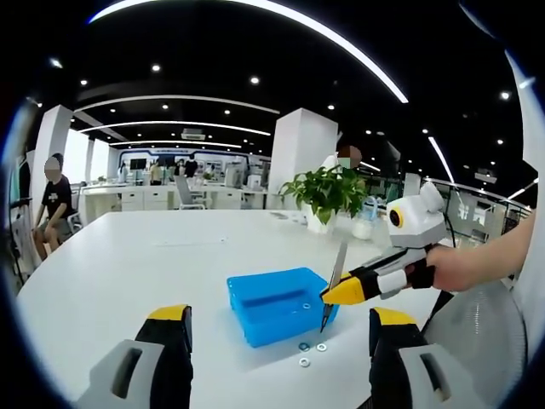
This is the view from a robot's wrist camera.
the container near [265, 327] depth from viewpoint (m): 0.20
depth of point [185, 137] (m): 4.23
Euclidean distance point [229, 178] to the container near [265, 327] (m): 3.34
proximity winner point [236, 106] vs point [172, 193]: point [172, 193]
